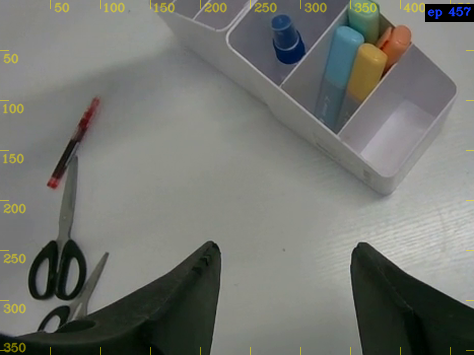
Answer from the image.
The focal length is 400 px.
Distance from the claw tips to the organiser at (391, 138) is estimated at 252 mm.
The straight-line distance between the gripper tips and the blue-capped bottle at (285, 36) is 187 mm.
